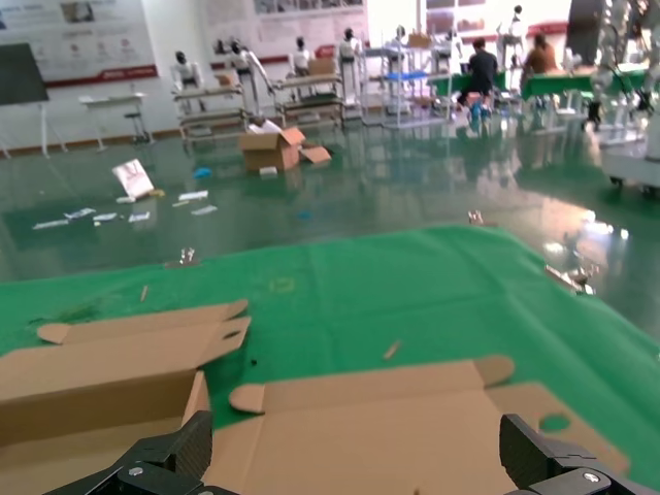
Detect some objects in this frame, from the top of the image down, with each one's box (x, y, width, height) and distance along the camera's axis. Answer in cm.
1. white humanoid robot: [496, 5, 32, 64]; 639.0 cm
2. white humanoid robot: [385, 26, 26, 87]; 639.4 cm
3. white humanoid robot: [337, 28, 24, 77]; 655.2 cm
4. white humanoid robot: [423, 31, 41, 43]; 639.1 cm
5. white humanoid robot: [289, 36, 25, 63]; 656.3 cm
6. white humanoid robot: [227, 39, 46, 77]; 638.1 cm
7. black display board: [0, 43, 48, 62]; 594.5 cm
8. white humanoid robot: [171, 51, 35, 63]; 633.2 cm
9. blue plastic object: [385, 70, 43, 10]; 627.6 cm
10. white folding table: [78, 93, 77, 60]; 630.5 cm
11. black stool: [124, 111, 28, 33]; 661.8 cm
12. open cardboard box: [238, 125, 93, 47]; 415.9 cm
13. blue plastic object: [193, 167, 18, 11]; 469.3 cm
14. open cardboard box: [0, 301, 250, 194]; 41.3 cm
15. flattened cardboard box: [204, 357, 423, 138]; 35.7 cm

